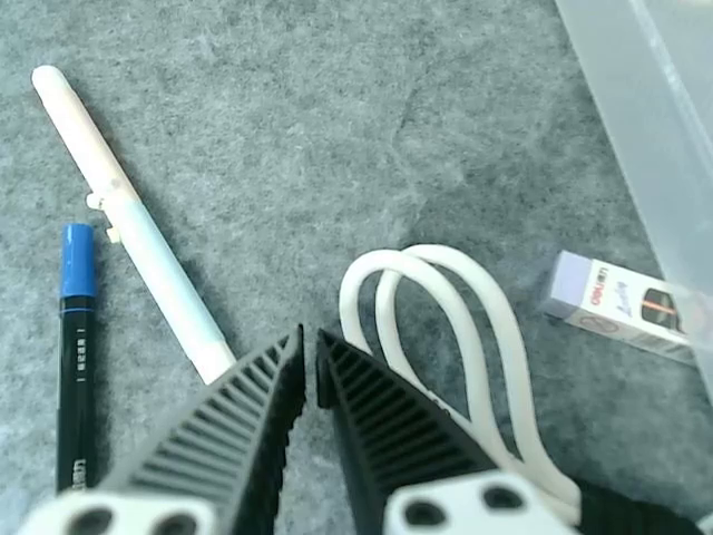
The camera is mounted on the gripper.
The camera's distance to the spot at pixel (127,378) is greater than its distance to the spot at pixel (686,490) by 0.9 in.
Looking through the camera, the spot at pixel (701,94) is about 5.8 in away.
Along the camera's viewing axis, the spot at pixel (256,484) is 3.3 in out.
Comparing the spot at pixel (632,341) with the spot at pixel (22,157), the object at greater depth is the spot at pixel (22,157).
